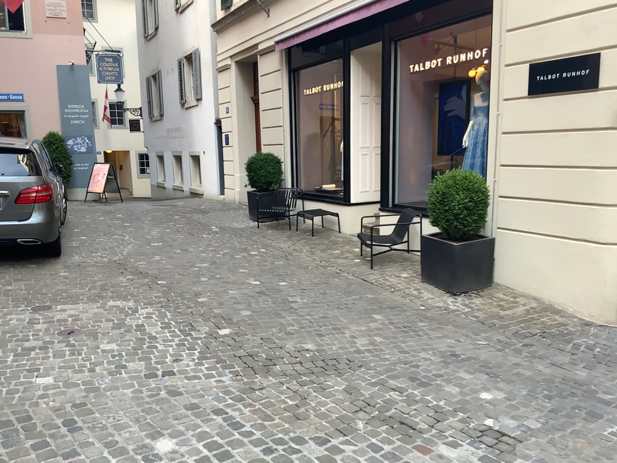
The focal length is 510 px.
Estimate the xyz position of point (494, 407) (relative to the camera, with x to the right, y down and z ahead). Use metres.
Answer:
(1.23, 1.14, 3.33)

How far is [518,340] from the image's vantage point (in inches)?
190

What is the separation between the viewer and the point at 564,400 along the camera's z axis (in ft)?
11.6

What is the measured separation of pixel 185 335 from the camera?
4.27 metres

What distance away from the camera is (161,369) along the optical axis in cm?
356

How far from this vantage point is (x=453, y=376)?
12.5 ft

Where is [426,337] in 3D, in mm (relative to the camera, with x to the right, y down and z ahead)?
(1117, 958, 4664)

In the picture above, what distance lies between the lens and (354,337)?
4508 millimetres

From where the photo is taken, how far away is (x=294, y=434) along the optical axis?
2.80m

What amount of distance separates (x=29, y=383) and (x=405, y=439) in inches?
90.5

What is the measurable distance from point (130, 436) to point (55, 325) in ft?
6.64

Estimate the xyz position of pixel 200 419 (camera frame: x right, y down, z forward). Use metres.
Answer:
(-0.58, 1.06, 2.89)

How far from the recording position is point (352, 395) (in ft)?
11.0

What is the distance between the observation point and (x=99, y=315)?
462 centimetres
